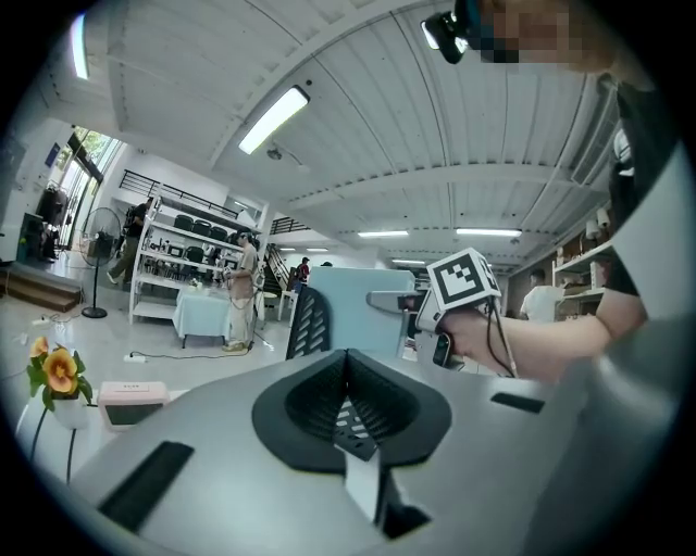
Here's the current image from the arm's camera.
**Give the depth of the point at (457, 139) relative to the camera. Round it. Say it as you would aloud.**
one hundred thirty-one centimetres

**Give the depth of the light blue folder located at (353, 316) relative to the camera. Round it. Say it as you would aloud.**
thirty centimetres

**Give the depth of the point at (225, 167) relative to the camera. Round it. Say it as you would aloud.**
two hundred thirty-eight centimetres

**Give the depth of the point at (358, 295) relative to the camera. Round it. Say it as you would aloud.**
thirty centimetres

**Give the depth of the point at (456, 147) relative to the camera. Round it. Say it as you would aloud.**
one hundred forty-two centimetres

**Give the depth of the point at (273, 329) relative to the camera. Round it. Say it as you would aloud.**
three hundred four centimetres

**camera distance: the point at (252, 351) less than the point at (371, 257)?**
yes

